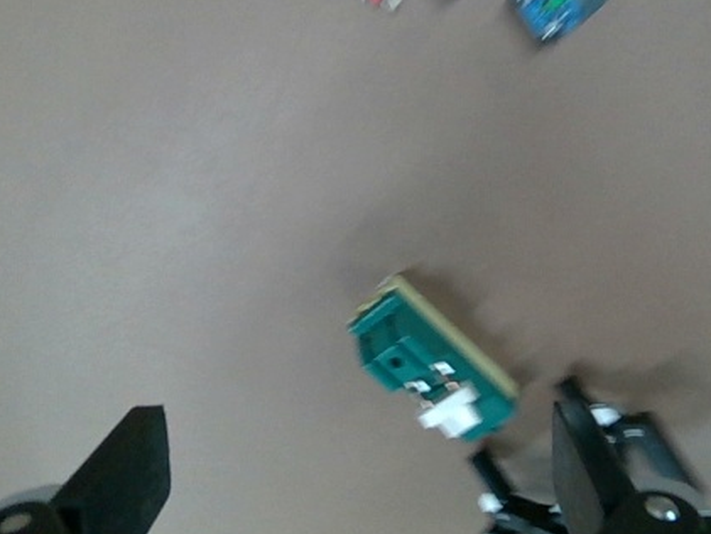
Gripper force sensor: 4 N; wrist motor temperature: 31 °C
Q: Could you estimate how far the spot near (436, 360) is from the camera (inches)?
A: 16.1 inches
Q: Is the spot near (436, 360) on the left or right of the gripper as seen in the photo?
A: right
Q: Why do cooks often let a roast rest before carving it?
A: Resting helps the meat keep more of its juices when it is cut.
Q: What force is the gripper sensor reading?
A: 4 N
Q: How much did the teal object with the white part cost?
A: Can't tell from the photo.
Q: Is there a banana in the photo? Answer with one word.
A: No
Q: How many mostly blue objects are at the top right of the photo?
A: There is one mostly blue object at the top right.
